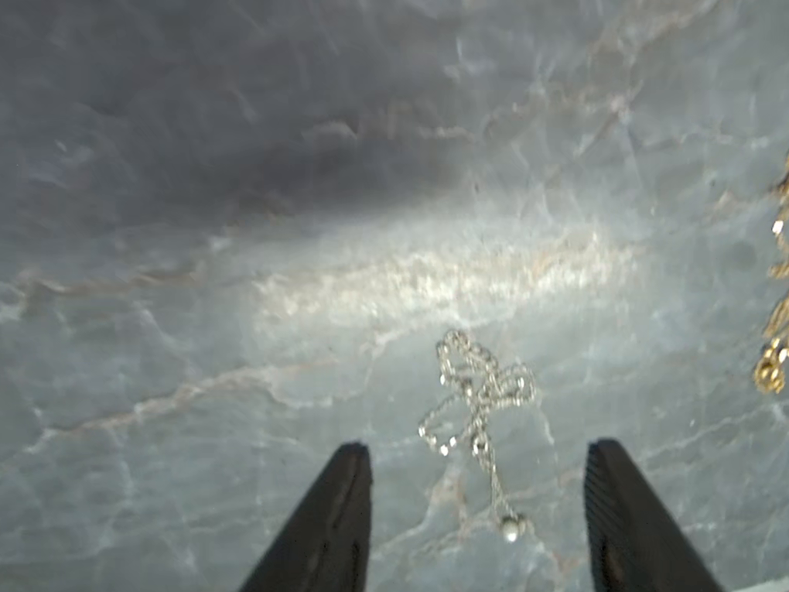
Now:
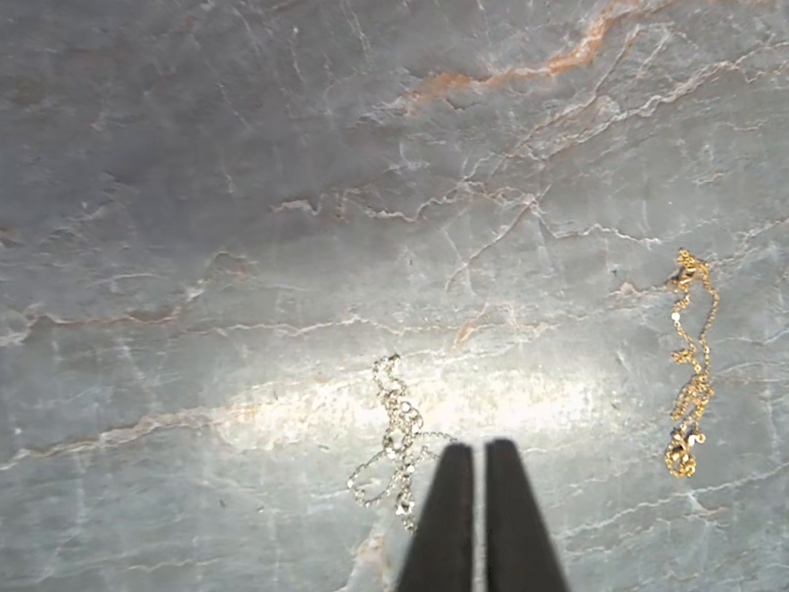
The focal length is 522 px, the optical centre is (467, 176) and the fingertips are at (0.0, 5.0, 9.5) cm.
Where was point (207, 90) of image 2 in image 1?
out of view
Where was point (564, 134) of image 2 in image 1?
[662, 15]
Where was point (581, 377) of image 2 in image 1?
[669, 301]
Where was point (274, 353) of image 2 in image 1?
[323, 304]
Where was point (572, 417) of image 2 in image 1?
[657, 343]
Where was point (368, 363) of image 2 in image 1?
[432, 306]
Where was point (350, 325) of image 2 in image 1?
[409, 266]
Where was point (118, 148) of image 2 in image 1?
[91, 69]
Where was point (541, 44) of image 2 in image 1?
out of view
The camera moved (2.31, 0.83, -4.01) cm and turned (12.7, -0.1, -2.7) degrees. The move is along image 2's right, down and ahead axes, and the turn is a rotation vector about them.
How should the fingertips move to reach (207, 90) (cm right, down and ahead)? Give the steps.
In image 1: out of view, so can't triangulate
Depth by eye ≈ 17.6 cm
Right of the camera ≈ -8.8 cm
Down from the camera ≈ -2.7 cm
Offset = (right, down, depth) − fingertips = (-8.8, -2.7, 17.6) − (0.0, 5.0, 9.5) = (-8.8, -7.7, 8.1) cm
If I closed now, would that point be between the fingertips? no
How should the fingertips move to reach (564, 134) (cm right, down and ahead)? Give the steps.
In image 1: (662, 15)
Lens distortion: small
Without the rotation = (662, 15) rotated by (-12.7, 0.1, 2.7) degrees = (660, 144)
Shift in x = 660 − 564 = 96 px
Pixels from centre = 660 − 467 = 193 px
Depth = (focal length × move right − pixels from centre × move ahead) ÷ shift = (522 × 2.31 − 193 × (-4.01)) ÷ 96 = (1205.82 − (-773.93)) ÷ 96 = 1979.75 ÷ 96 = 20.6 cm
Right of the camera = (x − centre x) × depth ÷ focal length = (564 − 467) × 20.6 ÷ 522 = 3.8 cm
Down from the camera = (y − centre y) × depth ÷ focal length = (134 − 176) × 20.6 ÷ 522 = -1.7 cm
Offset = (right, down, depth) − fingertips = (3.8, -1.7, 20.6) − (0.0, 5.0, 9.5) = (3.8, -6.7, 11.1) cm
If I closed now, would that point be between the fingertips? no
